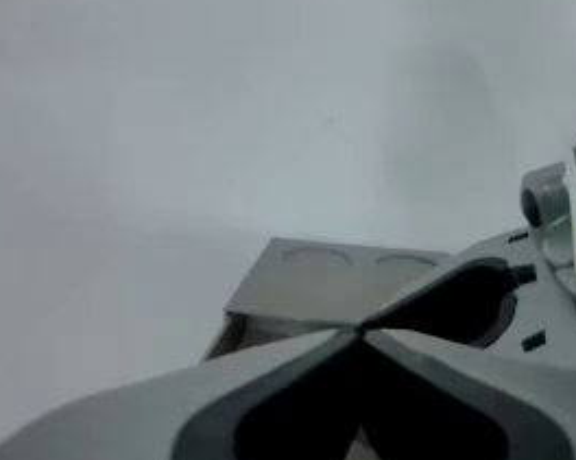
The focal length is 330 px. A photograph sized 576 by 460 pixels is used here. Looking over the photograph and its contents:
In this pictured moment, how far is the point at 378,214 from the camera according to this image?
0.55 metres

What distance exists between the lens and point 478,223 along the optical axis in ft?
1.71

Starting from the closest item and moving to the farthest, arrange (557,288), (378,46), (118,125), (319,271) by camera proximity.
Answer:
1. (557,288)
2. (319,271)
3. (378,46)
4. (118,125)

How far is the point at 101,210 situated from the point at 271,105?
0.42 metres

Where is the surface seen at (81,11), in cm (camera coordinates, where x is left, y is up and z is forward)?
(45.7, 43.0, 56.9)

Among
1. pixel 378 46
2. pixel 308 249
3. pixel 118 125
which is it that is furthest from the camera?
pixel 118 125

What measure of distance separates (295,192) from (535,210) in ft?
1.57

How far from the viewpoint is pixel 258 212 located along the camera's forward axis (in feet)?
1.96

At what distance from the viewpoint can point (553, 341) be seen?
80 mm

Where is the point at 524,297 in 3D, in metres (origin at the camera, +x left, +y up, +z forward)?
(-0.088, -0.029, 0.105)

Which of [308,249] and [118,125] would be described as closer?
[308,249]

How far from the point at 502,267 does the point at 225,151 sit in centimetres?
51.7

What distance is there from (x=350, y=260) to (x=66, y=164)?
2.102ft

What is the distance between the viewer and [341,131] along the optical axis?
20.78 inches

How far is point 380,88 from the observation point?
0.49 metres

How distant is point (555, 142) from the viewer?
0.45 meters

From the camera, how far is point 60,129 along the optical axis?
0.65 m

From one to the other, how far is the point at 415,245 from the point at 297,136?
0.927 feet

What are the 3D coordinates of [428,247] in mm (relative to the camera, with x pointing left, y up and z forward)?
(-246, -36, 551)

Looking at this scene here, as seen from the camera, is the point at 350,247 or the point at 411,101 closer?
the point at 350,247

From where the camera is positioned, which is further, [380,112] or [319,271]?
[380,112]

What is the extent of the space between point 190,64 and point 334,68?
10.28 inches

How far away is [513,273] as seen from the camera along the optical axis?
0.415ft
